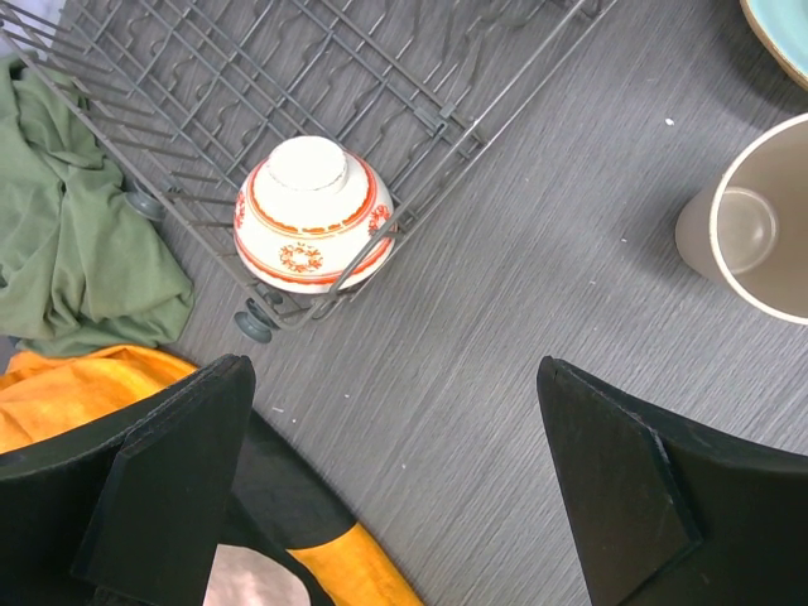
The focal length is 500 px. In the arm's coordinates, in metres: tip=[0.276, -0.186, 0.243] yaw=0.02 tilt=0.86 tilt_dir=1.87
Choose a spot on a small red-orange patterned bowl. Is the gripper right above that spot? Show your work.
Small red-orange patterned bowl: pixel (314, 215)
Going straight down, the gripper lands at: (492, 311)
Gap right in the image ≈ -0.096 m
Gap up in the image ≈ 0.064 m
Image right, in the arm's axes = (cos(yaw), sin(yaw)) = (cos(0.02), sin(0.02)) = (1.000, 0.020)
Image up, in the arm's axes = (-sin(yaw), cos(yaw)) = (-0.020, 1.000)
Move = gap right * image right + gap up * image up = -0.096 * (1.000, 0.020) + 0.064 * (-0.020, 1.000) = (-0.097, 0.062) m
Target = tip + move = (0.276, -0.186) + (-0.097, 0.062) = (0.179, -0.124) m
Length of the move = sqrt((-0.097)^2 + 0.062^2) = 0.115 m
Lined up (within 0.02 m)? 0.115 >= 0.02, so no
